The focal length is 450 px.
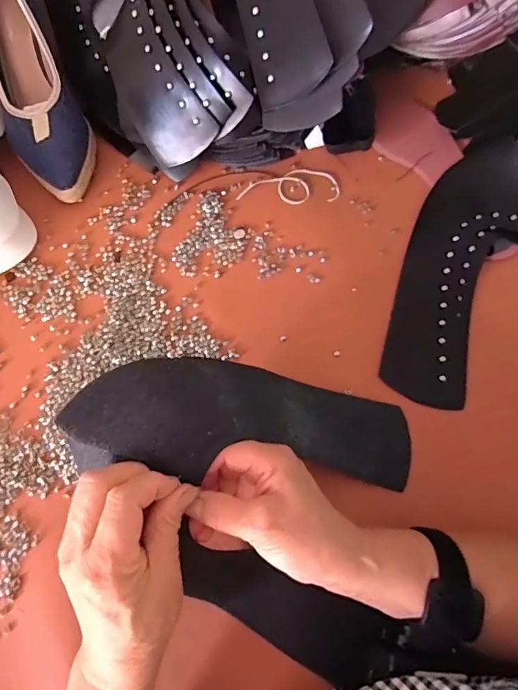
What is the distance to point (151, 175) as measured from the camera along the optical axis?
1.492ft

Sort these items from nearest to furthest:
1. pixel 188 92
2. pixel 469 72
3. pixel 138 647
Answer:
pixel 138 647, pixel 188 92, pixel 469 72

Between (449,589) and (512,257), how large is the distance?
0.300 m

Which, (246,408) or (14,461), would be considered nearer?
(246,408)

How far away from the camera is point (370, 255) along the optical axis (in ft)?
1.420

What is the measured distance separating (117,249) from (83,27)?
21.6cm

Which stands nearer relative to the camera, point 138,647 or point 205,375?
point 138,647

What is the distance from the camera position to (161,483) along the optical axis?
264 mm

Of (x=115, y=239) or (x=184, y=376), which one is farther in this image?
(x=115, y=239)

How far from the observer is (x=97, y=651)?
0.816 ft

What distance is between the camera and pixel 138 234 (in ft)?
1.425

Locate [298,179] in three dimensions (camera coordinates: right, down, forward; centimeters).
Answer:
(4.0, -17.3, 45.8)

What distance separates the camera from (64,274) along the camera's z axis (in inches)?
16.50

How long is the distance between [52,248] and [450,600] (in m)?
0.427

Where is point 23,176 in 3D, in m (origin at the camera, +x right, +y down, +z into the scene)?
(-0.244, -0.175, 0.441)

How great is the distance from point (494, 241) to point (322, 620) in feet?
1.177

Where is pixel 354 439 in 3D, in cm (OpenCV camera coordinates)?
(7.6, 7.4, 36.8)

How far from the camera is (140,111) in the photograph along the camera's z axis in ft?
1.238

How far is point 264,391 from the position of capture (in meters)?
0.334

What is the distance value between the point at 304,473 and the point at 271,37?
0.337 meters

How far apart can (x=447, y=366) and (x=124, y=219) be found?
334 millimetres

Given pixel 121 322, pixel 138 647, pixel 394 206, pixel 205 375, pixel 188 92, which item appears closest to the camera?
pixel 138 647

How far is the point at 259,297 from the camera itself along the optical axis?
16.43 inches
